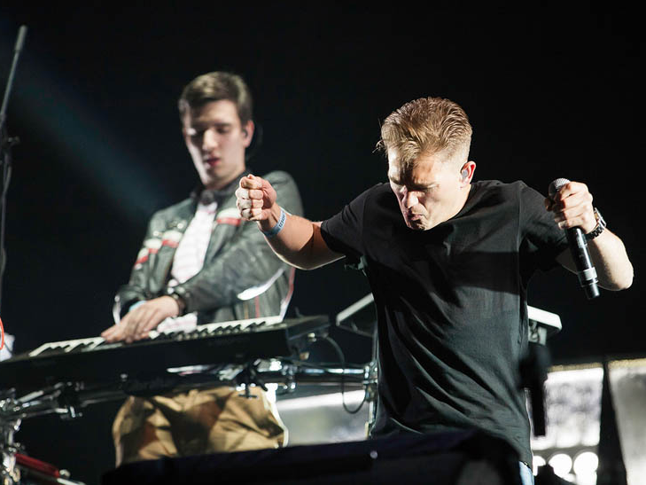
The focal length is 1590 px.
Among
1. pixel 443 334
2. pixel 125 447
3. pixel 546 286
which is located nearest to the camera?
pixel 443 334

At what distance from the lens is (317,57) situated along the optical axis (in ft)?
39.5

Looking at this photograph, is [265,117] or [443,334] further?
[265,117]

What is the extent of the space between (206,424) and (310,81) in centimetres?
401

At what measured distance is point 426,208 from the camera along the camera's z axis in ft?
15.2

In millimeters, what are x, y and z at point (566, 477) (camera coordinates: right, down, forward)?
(1381, 1331, 8981)

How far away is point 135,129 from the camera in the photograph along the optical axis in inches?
488

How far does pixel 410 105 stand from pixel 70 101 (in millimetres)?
7997

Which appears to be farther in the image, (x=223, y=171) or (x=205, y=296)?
(x=223, y=171)

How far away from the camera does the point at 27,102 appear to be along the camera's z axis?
12.4 meters

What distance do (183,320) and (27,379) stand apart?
5.81 ft

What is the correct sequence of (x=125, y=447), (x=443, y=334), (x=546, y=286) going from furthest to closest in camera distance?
(x=546, y=286) > (x=125, y=447) > (x=443, y=334)

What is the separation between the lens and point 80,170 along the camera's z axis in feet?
40.7

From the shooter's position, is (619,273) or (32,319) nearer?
(619,273)

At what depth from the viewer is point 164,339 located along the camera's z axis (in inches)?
308

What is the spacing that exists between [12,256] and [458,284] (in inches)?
329

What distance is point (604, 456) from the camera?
9065 mm

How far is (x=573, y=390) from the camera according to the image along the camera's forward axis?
31.6ft

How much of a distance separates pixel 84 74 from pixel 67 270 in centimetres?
155

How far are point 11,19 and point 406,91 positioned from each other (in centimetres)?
323

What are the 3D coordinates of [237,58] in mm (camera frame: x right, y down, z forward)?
(-664, -1418, 12272)

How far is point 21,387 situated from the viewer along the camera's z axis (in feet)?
26.1

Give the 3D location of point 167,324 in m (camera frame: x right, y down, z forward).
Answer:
(-0.93, 0.49, 9.54)
